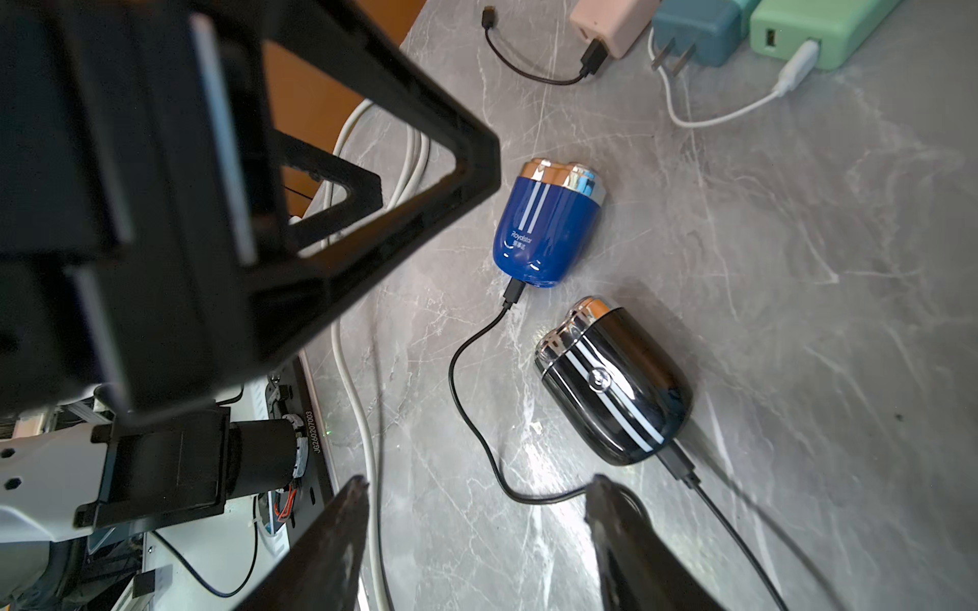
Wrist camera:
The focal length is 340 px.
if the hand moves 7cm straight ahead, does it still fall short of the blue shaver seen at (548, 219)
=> yes
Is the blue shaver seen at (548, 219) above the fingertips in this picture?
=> yes
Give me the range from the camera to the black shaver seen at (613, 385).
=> 15.6cm
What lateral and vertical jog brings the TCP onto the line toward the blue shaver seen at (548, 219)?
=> 3.8cm right and 3.8cm up
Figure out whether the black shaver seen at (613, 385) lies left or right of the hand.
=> right
